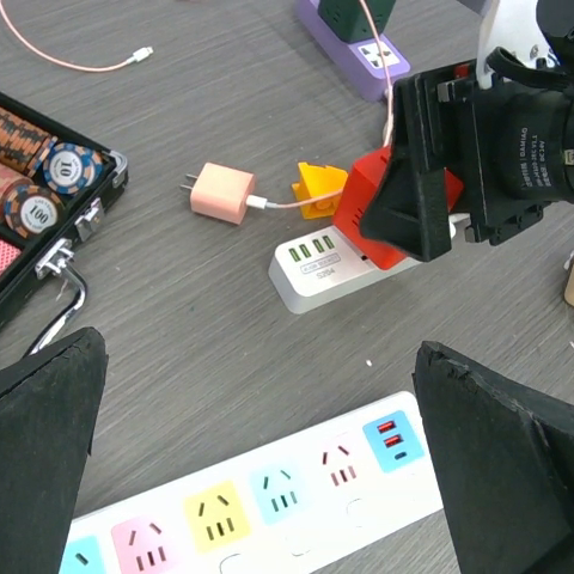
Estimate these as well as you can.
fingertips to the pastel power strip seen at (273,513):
0.20 meters
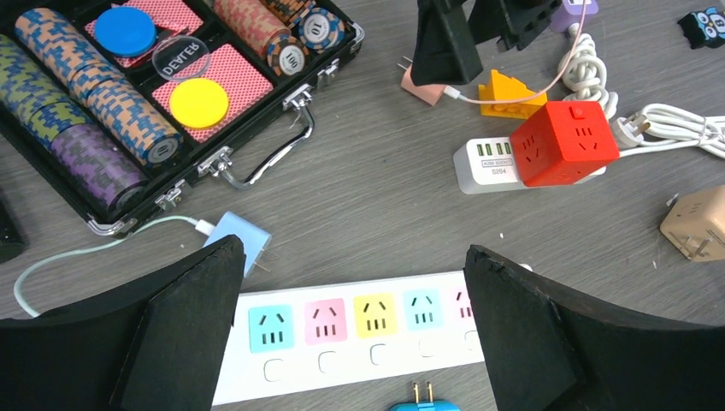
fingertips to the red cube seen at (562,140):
0.25 meters
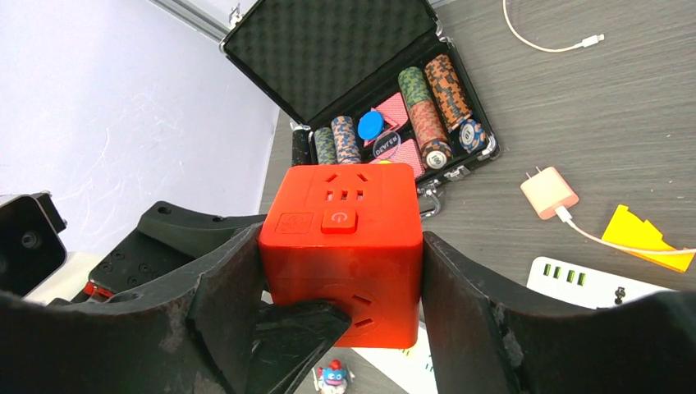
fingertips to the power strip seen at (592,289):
0.31 meters
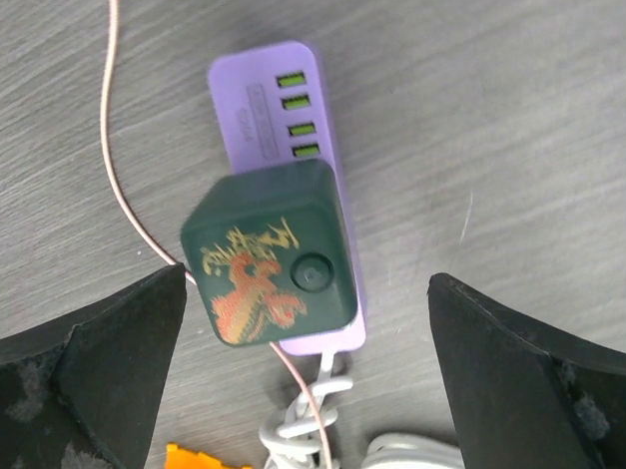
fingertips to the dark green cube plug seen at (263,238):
0.02 meters
